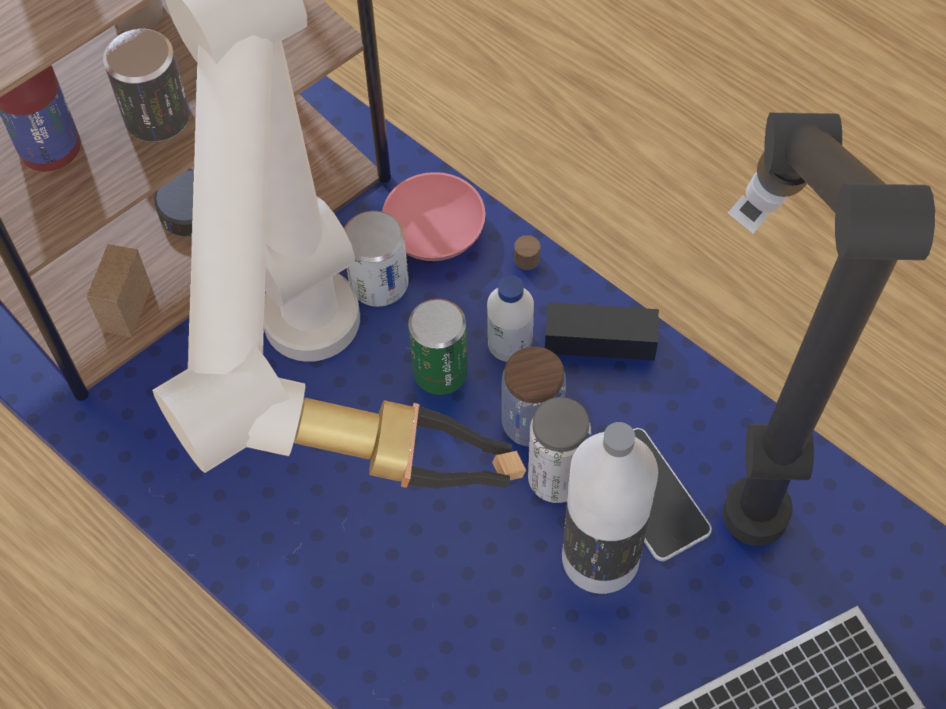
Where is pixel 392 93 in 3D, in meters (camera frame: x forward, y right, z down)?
(3.255, -0.171, -0.557)

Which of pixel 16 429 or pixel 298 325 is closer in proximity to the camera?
pixel 298 325

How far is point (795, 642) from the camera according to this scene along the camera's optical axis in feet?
5.466

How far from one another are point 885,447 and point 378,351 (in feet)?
4.319

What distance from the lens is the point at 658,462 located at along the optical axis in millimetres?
1781

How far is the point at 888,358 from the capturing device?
2923mm

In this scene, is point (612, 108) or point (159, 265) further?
point (612, 108)

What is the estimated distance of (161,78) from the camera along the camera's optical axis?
1.613m

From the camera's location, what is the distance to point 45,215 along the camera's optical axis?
1.651m

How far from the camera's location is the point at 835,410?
112.97 inches

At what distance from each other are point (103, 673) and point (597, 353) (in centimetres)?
124.9

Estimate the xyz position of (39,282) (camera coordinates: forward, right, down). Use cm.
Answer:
(191.5, -54.3, -9.0)

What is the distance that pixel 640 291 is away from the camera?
3.004 m

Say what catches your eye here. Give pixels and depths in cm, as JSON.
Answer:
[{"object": "bottle", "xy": [509, 318], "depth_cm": 177.5}]

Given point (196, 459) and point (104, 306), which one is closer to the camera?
point (196, 459)

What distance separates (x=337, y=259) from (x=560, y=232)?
1389mm

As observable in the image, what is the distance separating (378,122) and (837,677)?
84.7 centimetres

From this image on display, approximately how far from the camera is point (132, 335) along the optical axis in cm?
187.5
